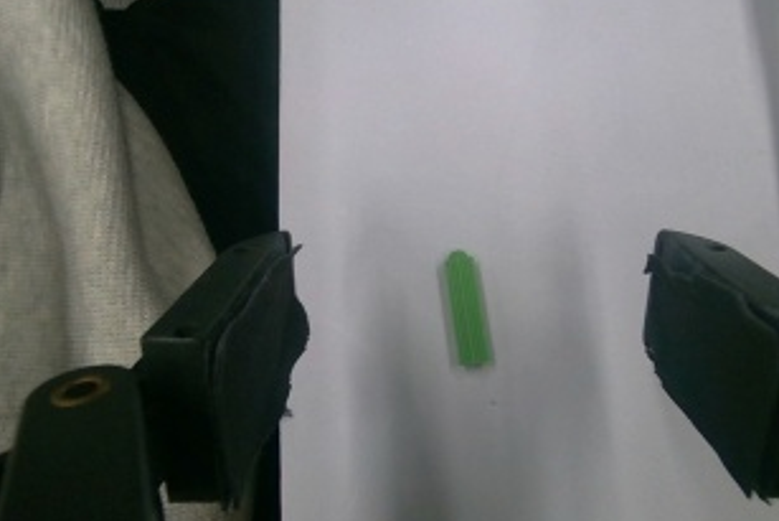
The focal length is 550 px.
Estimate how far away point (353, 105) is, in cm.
13.8
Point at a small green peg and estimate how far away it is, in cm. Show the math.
Pixel: (468, 308)
Opposite edges: (458, 251), (477, 367)
Size in pixels = sqrt((477 - 458)**2 + (367 - 251)**2) = 118 px
Actual size ~ 2.6 cm
Distance from the camera = focal length * actual size / size in pixels = 550 * 2.6 / 118 = 12.1 cm
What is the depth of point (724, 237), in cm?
12.4
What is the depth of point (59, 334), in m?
0.157
